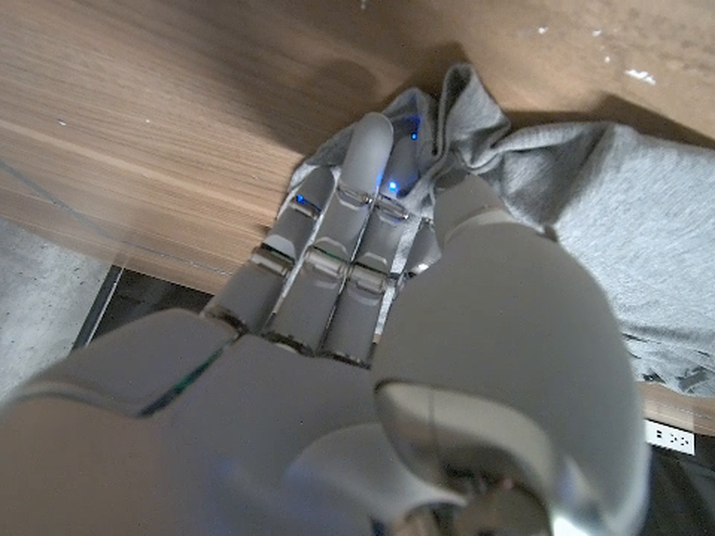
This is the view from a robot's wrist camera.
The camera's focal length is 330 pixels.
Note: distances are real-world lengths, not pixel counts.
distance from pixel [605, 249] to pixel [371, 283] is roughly 0.116 m
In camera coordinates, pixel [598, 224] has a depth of 0.134 m.
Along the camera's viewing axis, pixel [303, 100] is 0.146 m out.
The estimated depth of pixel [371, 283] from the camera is 0.113 m.
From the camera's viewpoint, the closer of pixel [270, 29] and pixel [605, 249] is pixel [270, 29].
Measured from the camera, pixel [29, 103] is 0.211 m away.
